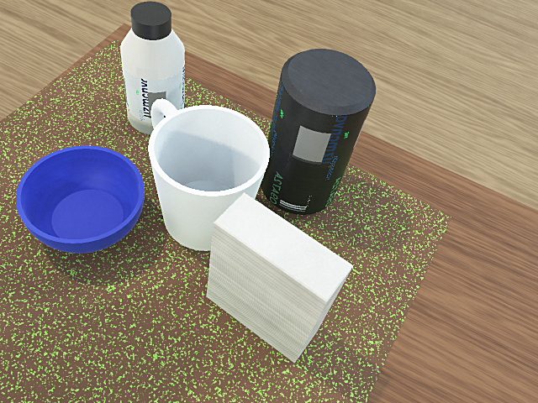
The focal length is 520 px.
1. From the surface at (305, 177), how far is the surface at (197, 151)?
87 mm.
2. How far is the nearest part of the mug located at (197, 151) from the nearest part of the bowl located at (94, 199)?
9 mm.
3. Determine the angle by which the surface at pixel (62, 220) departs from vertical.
90°.
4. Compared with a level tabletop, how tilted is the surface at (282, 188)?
90°.
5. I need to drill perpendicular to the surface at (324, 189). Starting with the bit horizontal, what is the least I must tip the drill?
0°.
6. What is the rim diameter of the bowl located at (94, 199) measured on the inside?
80 mm.
